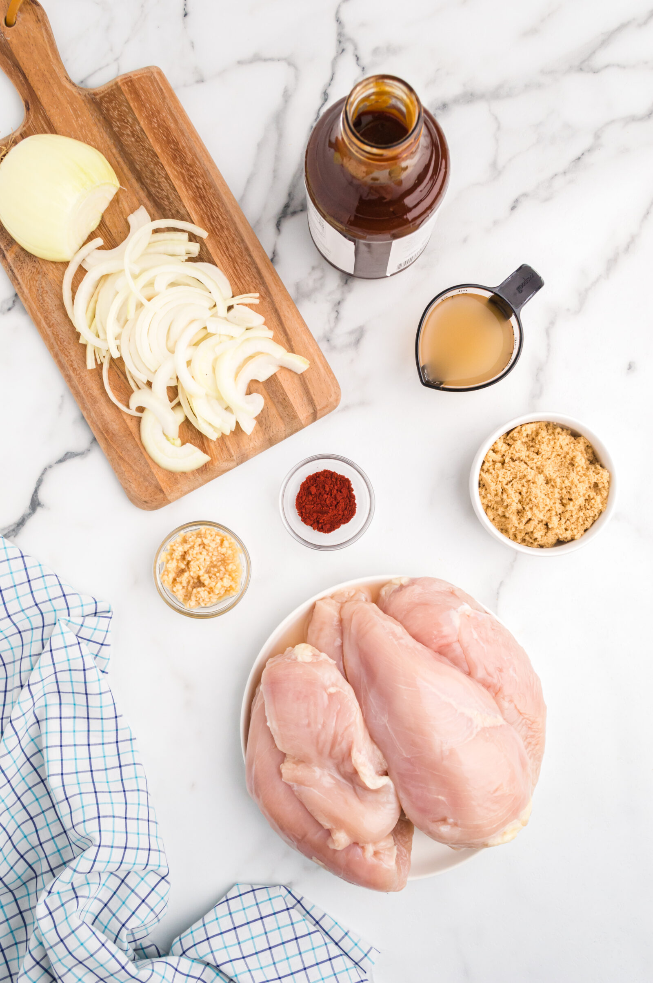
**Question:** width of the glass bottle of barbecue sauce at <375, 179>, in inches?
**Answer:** 3.2 inches.

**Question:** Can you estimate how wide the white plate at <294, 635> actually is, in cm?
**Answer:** 19.9 centimetres.

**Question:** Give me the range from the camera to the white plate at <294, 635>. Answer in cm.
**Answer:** 55.0 centimetres.

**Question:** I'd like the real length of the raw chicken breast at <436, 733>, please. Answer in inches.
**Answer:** 6.8 inches.

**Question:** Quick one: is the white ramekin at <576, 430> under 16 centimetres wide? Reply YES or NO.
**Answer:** YES.

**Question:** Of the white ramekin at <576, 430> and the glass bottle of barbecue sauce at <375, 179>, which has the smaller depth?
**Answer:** The glass bottle of barbecue sauce.

